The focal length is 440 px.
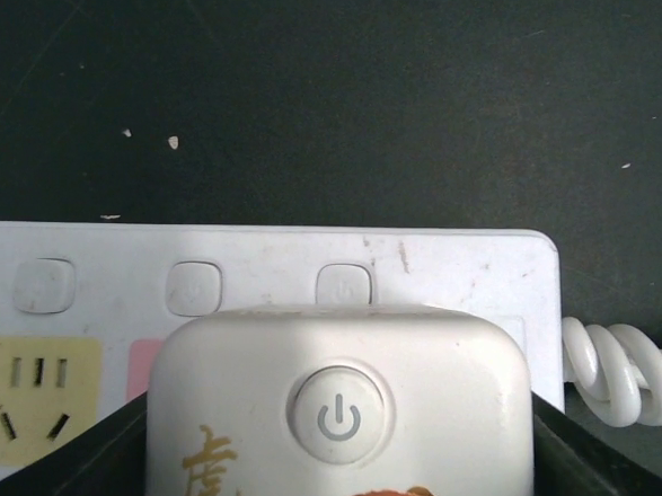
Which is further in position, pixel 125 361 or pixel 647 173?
pixel 647 173

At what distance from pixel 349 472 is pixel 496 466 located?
0.90 inches

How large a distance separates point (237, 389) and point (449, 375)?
3.3 centimetres

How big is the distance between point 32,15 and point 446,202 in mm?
170

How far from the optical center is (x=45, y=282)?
125mm

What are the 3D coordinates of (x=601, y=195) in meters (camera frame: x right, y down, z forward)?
(0.097, -0.019, 0.155)

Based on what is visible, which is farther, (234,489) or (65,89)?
(65,89)

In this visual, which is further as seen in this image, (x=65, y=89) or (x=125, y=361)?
(x=65, y=89)

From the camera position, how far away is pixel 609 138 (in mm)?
158

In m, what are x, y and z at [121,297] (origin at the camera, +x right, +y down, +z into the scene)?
(-0.059, 0.014, 0.124)

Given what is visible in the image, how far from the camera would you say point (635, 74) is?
160 mm

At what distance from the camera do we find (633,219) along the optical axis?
15.4 centimetres

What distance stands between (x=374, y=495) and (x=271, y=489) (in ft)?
0.049

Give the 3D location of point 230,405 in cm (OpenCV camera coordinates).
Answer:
(-1.5, 2.4, 6.7)

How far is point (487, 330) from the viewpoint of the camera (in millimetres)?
72

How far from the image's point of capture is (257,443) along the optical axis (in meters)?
0.065

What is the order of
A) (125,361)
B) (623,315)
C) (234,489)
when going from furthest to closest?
(623,315) > (125,361) > (234,489)

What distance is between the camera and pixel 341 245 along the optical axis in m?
0.124

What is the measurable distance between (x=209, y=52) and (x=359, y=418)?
0.486 ft

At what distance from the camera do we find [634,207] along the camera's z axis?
0.154 m

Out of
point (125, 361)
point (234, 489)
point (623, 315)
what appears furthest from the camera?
point (623, 315)

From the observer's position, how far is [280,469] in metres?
0.064

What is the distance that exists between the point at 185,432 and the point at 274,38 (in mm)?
144
